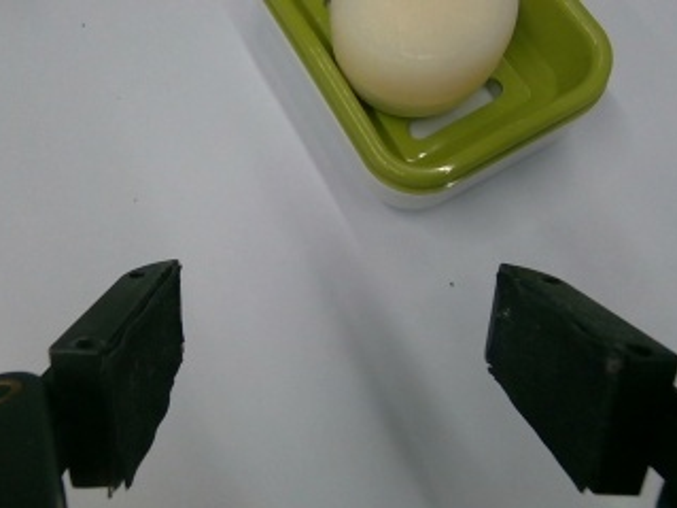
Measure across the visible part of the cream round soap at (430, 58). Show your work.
Real size ≈ 5.6 cm
Edges: (336, 58), (499, 58)
Size in the image = 499 - 336 = 163 px
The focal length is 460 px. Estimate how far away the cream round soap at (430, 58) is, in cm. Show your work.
Depth = focal length * real size / size in the image = 460 * 5.6 / 163 = 15.8 cm
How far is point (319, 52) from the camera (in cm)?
16.6
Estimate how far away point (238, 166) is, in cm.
19.9
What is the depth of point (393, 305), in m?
0.18
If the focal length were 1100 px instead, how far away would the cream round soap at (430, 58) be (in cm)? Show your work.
Depth = focal length * real size / size in the image = 1100 * 5.6 / 163 = 37.8 cm
